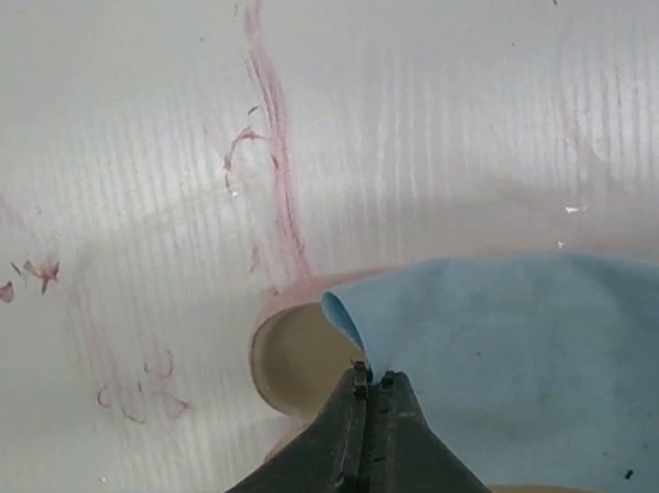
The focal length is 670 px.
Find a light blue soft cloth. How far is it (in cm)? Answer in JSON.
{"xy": [560, 368], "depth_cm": 17.4}
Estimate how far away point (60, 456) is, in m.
0.220
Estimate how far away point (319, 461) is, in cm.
9.4
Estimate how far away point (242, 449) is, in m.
0.224
